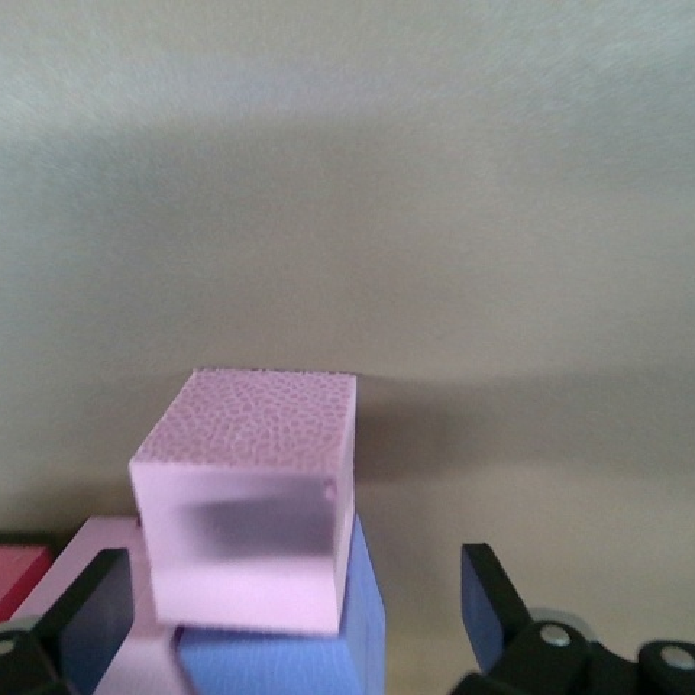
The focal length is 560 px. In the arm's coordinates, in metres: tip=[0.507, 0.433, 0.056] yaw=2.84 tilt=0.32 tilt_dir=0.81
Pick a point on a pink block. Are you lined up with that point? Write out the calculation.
Pink block: at (242, 474)
Spot straight below the gripper: (298, 550)
Offset right in the image ≈ -0.015 m
Offset up in the image ≈ 0.026 m
Image right, in the arm's axes = (cos(yaw), sin(yaw)) = (cos(2.84), sin(2.84)) = (-0.955, 0.297)
Image up, in the arm's axes = (-sin(yaw), cos(yaw)) = (-0.297, -0.955)
Move = offset right × image right + offset up × image up = -0.015 × (-0.955, 0.297) + 0.026 × (-0.297, -0.955) = (0.007, -0.029) m
New position = tip + move = (0.507, 0.433) + (0.007, -0.029) = (0.514, 0.404) m
Distance to move = √(0.007² + (-0.029)²) = 0.030 m
Lined up (within 0.02 m)? 0.030 ≥ 0.02, so no
